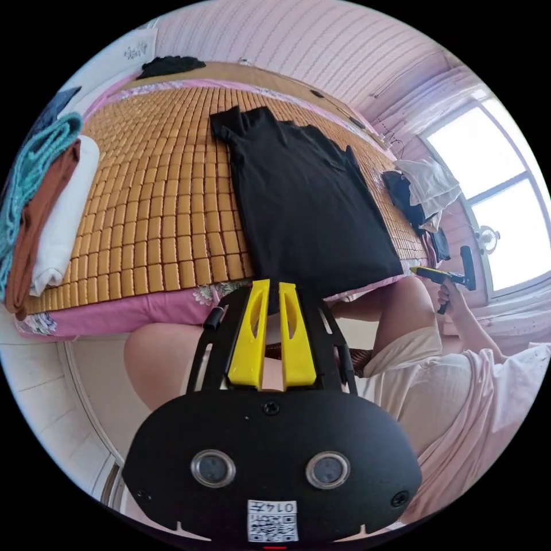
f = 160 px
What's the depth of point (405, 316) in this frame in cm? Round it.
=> 42
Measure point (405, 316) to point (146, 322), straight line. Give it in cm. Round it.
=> 67
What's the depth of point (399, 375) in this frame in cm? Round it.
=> 26
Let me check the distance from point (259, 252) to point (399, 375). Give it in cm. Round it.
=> 40
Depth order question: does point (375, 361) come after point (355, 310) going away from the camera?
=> no
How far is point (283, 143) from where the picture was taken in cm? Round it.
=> 41
